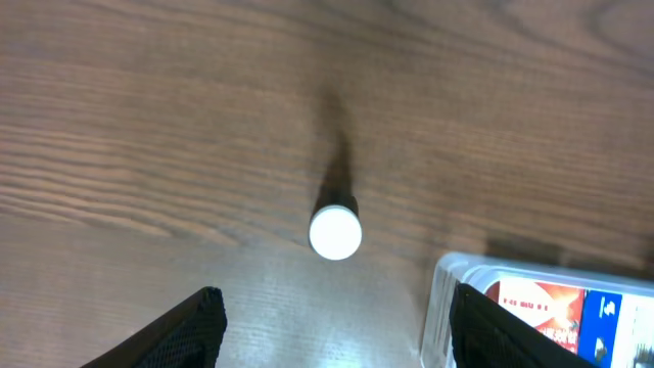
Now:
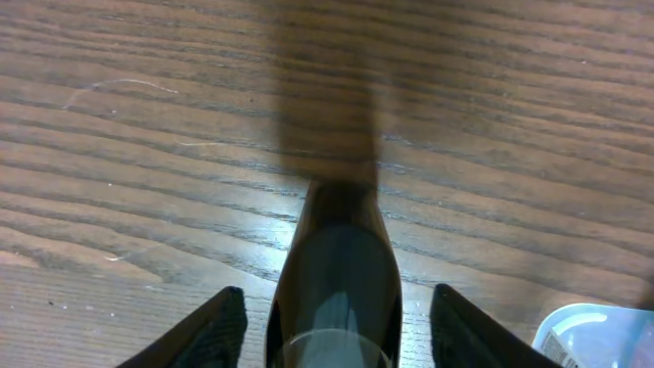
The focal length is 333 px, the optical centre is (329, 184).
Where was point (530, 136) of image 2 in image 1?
[418, 170]
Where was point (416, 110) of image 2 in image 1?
[367, 158]
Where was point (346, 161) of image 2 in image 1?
[336, 180]
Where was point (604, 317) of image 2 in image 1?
[467, 262]
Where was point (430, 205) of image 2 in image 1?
[376, 203]
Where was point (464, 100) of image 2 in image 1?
[388, 154]
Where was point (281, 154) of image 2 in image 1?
[306, 177]
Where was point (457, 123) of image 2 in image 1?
[385, 163]
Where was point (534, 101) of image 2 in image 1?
[418, 155]
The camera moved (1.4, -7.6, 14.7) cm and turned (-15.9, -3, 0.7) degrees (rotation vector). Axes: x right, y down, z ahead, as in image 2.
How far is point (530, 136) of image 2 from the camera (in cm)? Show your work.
Same point in image 1: (418, 170)
Lens distortion: small
Corrected for the turn = (418, 170) rotated by (15.9, 3, -0.7) degrees = (442, 71)
Disparity in x = 442 − 530 = -88 px
Pixels from centre = 442 − 329 = 113 px
Depth = (focal length × move right − pixels from centre × move ahead) ÷ disparity = (333 × 1.4 − 113 × 14.7) ÷ (-88) = (466.2 − 1661.1) ÷ (-88) = -1194.9 ÷ (-88) = 13.6 cm
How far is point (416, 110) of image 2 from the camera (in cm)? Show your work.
Same point in image 1: (367, 158)
Lens distortion: small
Corrected for the turn = (367, 158) rotated by (15.9, 3, -0.7) degrees = (387, 59)
Disparity in y = 59 − 110 = -51 px
Pixels from centre = 59 − 184 = -125 px
Depth = (focal length × move down − pixels from centre × move ahead) ÷ disparity = (333 × (-7.6) − (-125) × 14.7) ÷ (-51) = (-2530.8 − (-1837.5)) ÷ (-51) = -693.3 ÷ (-51) = 13.6 cm
